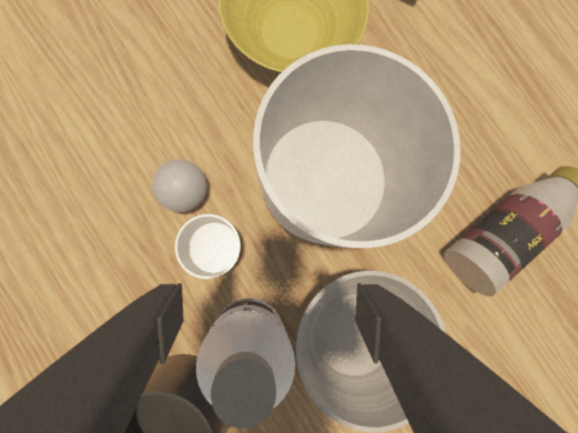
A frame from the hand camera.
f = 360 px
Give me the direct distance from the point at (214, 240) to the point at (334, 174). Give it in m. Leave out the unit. 0.12
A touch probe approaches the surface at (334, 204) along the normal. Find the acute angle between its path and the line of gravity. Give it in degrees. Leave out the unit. 0
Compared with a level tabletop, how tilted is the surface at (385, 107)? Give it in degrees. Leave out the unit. 86
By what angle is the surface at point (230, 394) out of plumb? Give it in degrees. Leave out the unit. 90
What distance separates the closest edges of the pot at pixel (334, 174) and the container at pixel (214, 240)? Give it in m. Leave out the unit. 0.03
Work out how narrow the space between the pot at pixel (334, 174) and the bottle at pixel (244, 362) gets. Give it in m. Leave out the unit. 0.05
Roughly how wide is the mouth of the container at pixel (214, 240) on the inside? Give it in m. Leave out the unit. 0.04
